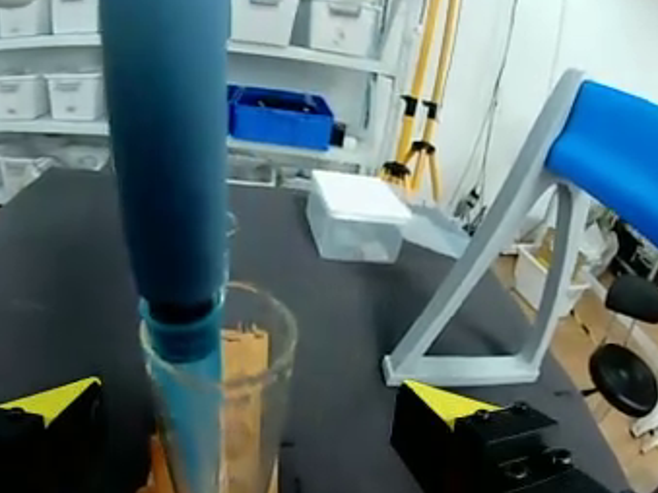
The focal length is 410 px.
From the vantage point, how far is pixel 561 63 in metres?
2.245

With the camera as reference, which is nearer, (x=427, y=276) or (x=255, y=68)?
(x=427, y=276)

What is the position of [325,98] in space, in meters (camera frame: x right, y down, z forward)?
(-0.002, -0.819, 2.171)

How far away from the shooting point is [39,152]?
1.689m

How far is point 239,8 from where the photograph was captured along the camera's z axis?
136.6cm

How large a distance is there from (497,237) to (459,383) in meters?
0.143

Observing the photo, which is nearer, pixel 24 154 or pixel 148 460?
pixel 148 460

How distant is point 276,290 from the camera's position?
1.359ft

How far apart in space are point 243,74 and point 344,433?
2.125 metres

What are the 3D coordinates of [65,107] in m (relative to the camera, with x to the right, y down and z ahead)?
(-1.194, -0.656, 1.528)

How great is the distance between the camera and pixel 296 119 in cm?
163.1

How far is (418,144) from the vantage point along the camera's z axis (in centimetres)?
192.0

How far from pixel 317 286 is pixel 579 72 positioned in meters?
0.324

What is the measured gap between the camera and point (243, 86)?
2.061 meters

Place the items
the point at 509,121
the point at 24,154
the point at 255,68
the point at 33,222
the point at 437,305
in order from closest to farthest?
the point at 437,305, the point at 33,222, the point at 24,154, the point at 255,68, the point at 509,121

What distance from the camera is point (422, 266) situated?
516mm

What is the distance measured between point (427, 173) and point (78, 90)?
195.2 centimetres

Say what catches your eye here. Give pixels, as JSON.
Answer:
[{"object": "test tube", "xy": [228, 468]}]
